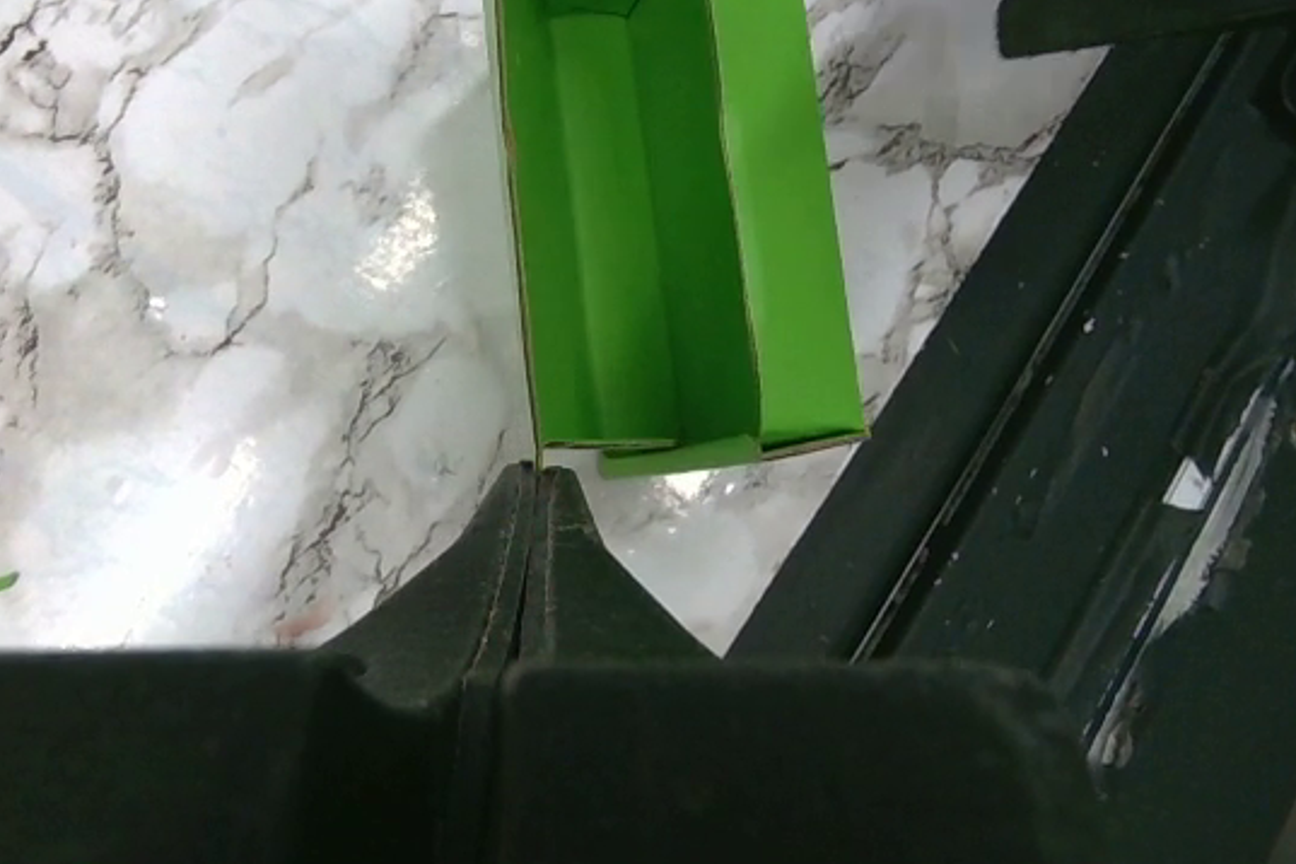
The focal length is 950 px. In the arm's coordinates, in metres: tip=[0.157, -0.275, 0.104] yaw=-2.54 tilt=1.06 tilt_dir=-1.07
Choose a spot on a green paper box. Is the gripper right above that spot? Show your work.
Green paper box: pixel (652, 179)
Spot straight below the gripper: (490, 508)
Gap right in the picture ≈ 0.039 m
Gap up in the picture ≈ 0.081 m
Picture right, in the arm's axes = (cos(yaw), sin(yaw)) = (cos(-2.54), sin(-2.54)) = (-0.824, -0.566)
Picture up, in the arm's axes = (-sin(yaw), cos(yaw)) = (0.566, -0.824)
Move = gap right * picture right + gap up * picture up = 0.039 * (-0.824, -0.566) + 0.081 * (0.566, -0.824) = (0.014, -0.089) m
New position = tip + move = (0.157, -0.275) + (0.014, -0.089) = (0.171, -0.364) m
Length of the move = sqrt(0.014^2 + (-0.089)^2) = 0.090 m
Lined up (within 0.02 m)? 0.090 >= 0.02, so no
